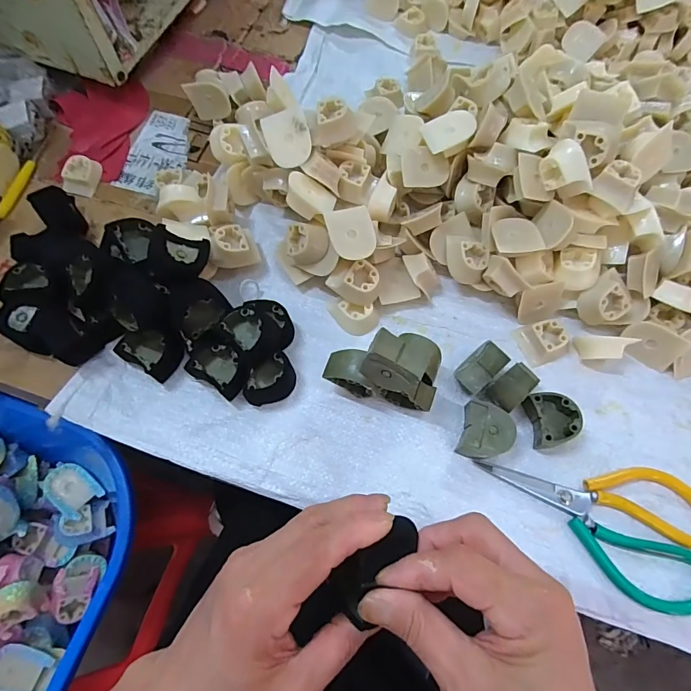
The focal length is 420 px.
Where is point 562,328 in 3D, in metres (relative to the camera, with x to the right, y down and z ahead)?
(0.210, -0.016, 0.402)

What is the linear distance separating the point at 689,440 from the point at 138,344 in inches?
20.13

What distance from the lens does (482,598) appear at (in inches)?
7.34

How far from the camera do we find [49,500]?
46.5 cm

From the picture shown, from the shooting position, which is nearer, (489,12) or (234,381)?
(234,381)

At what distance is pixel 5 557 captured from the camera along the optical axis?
0.429 metres

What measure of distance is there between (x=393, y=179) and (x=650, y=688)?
1.135 metres

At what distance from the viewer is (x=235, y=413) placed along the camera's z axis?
1.231ft

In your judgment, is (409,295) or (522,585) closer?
(522,585)

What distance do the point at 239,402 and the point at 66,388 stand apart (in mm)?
152

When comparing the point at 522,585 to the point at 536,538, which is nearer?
the point at 522,585

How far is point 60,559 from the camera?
1.512 feet

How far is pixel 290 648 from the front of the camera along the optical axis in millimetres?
199

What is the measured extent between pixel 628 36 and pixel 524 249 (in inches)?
15.88

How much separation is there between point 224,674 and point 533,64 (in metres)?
0.577

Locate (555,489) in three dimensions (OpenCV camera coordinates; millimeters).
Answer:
(178, 122, 352)

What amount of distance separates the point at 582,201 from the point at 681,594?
0.342m

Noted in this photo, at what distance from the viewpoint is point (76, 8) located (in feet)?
1.338

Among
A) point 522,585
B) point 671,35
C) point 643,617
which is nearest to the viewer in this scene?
point 522,585

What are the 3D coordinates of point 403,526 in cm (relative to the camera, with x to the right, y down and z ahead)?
(3.3, 10.2, 23.3)

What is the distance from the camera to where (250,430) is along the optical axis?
36.8 cm

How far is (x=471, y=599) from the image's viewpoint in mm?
189

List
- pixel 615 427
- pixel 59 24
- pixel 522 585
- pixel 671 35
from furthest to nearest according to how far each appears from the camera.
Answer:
1. pixel 671 35
2. pixel 59 24
3. pixel 615 427
4. pixel 522 585
